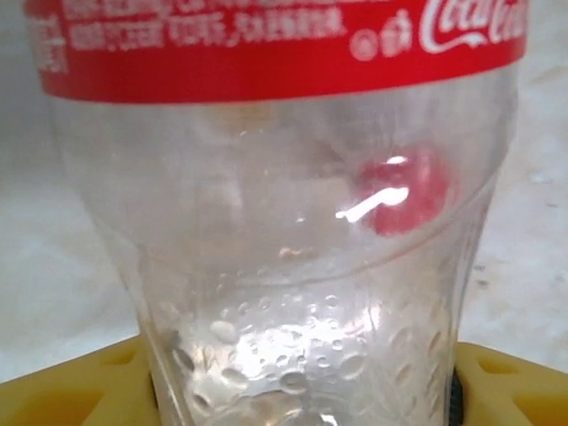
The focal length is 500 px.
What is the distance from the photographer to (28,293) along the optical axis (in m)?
0.154

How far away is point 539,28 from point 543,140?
0.162 feet

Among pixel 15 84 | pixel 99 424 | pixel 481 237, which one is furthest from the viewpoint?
pixel 481 237

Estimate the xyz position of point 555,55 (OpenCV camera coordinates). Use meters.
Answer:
(0.123, -0.071, 0.214)

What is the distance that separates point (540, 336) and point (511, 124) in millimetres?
105

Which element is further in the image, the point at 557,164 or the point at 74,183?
the point at 557,164

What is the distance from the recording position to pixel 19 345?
0.510 ft

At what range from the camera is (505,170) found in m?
0.214

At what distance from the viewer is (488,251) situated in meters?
0.217

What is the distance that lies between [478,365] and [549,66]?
7.22 inches

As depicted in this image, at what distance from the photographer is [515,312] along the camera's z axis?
229 mm

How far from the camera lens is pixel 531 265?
0.749 feet

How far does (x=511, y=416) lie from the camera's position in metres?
0.064

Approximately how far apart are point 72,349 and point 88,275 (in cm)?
2.4

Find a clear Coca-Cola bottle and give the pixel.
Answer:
[290,190]

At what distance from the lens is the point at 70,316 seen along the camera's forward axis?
0.523 ft

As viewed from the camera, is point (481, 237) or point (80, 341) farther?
point (481, 237)

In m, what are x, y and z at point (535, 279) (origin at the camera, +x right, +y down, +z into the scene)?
(0.118, 0.031, 0.230)
